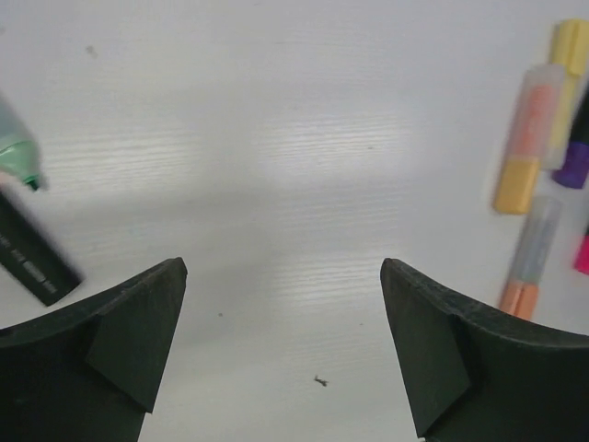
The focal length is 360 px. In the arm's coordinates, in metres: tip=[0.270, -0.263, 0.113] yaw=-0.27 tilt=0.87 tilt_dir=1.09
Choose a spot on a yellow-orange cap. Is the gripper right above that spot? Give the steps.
Yellow-orange cap: pixel (571, 39)
Going straight down, the gripper lands at: (252, 243)
Offset right in the image ≈ 0.248 m
Offset up in the image ≈ 0.155 m
Image right, in the arm's axes = (cos(yaw), sin(yaw)) = (cos(-0.27), sin(-0.27)) = (0.964, -0.267)
Image up, in the arm's axes = (-sin(yaw), cos(yaw)) = (0.267, 0.964)
Move = offset right × image right + offset up × image up = 0.248 × (0.964, -0.267) + 0.155 × (0.267, 0.964) = (0.280, 0.083) m
Goal = tip + move = (0.270, -0.263) + (0.280, 0.083) = (0.550, -0.180) m
Length of the move = √(0.280² + 0.083²) = 0.292 m
Lined up (within 0.02 m)? 0.292 ≥ 0.02, so no
